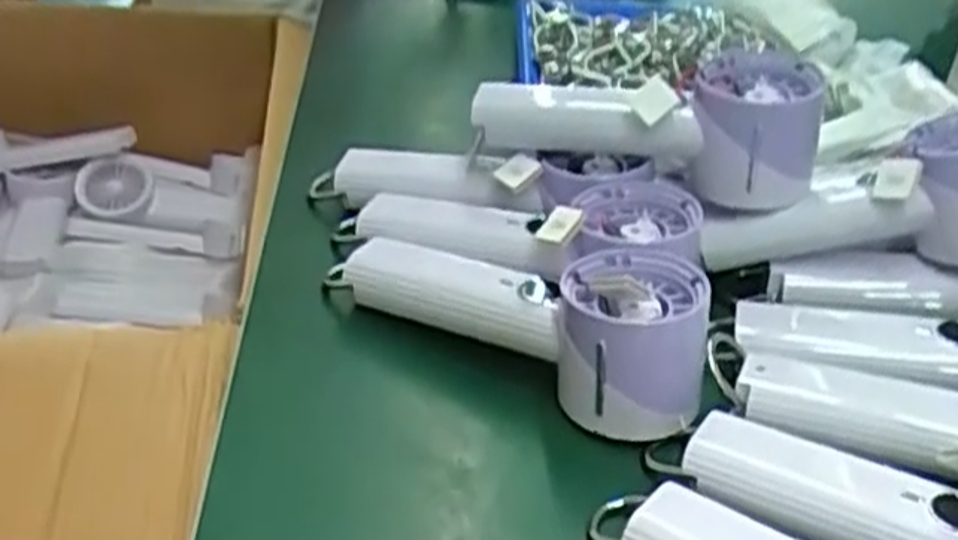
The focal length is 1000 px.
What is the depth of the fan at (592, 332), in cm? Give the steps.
Edge pixels: (322, 282), (712, 297)
True size: about 18.0 cm
Apparent size = sqrt((712 - 322)^2 + (297 - 282)^2) = 390 px
Depth = focal length * true size / apparent size = 1000 * 18.0 / 390 = 46.2 cm
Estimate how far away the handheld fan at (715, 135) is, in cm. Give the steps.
Edge pixels: (477, 90), (819, 140)
True size: about 17.4 cm
Apparent size = sqrt((819 - 477)^2 + (140 - 90)^2) = 346 px
Depth = focal length * true size / apparent size = 1000 * 17.4 / 346 = 50.3 cm
